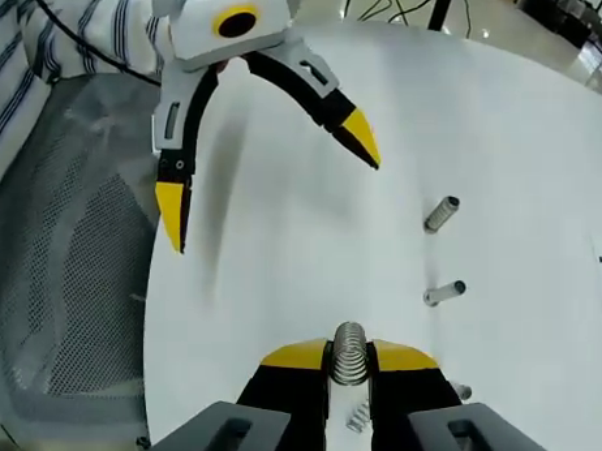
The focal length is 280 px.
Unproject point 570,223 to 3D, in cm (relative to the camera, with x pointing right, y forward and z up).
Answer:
(35.8, 23.9, 0.2)

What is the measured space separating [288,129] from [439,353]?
0.288m

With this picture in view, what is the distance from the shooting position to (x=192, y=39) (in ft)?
0.413

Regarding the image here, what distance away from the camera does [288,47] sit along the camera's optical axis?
0.573 feet

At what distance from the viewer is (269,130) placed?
31.4cm

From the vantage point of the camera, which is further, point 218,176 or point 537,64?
point 537,64

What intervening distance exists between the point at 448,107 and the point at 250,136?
0.269 m

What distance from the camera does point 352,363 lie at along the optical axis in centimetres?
9.8

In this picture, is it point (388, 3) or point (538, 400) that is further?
point (388, 3)

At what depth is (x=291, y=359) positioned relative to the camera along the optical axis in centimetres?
9.2

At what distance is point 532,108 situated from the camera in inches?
12.64

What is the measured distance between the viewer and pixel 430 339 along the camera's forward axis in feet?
0.701

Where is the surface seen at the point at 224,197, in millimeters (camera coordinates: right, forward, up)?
(-81, 283, 29)

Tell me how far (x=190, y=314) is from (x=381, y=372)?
20.9 cm

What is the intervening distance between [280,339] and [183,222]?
127mm

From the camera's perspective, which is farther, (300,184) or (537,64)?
(537,64)

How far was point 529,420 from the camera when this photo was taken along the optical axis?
0.160 meters

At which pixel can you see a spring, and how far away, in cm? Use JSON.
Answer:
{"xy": [349, 340], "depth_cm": 11.3}
